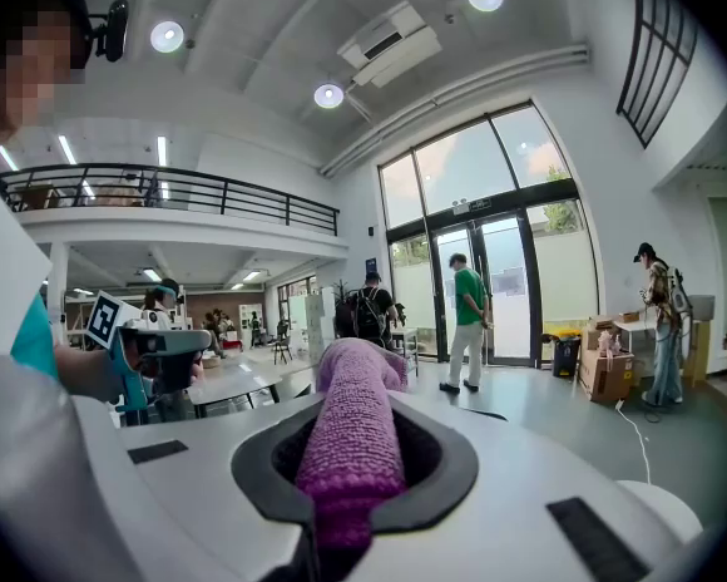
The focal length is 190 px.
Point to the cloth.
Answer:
(354, 445)

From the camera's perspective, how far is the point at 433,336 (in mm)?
3344

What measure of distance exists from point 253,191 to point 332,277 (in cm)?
261.7

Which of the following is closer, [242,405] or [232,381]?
[232,381]

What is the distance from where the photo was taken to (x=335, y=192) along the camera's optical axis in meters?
4.602

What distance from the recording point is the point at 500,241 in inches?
99.79

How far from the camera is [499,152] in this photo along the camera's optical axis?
235.4 cm

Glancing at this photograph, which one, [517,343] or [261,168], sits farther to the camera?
[261,168]

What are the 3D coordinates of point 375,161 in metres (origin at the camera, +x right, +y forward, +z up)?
(0.271, 3.811, 2.939)

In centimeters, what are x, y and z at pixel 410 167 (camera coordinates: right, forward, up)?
(99.6, 356.6, 262.7)

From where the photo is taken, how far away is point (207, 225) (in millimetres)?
2294

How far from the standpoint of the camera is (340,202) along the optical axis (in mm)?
4495

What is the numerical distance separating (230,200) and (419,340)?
4351 mm

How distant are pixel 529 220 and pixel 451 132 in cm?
224.0

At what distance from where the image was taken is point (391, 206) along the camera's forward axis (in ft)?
12.890

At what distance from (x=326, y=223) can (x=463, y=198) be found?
2.990 metres

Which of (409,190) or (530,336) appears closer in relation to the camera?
(530,336)

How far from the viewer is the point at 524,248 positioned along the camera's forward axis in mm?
2281
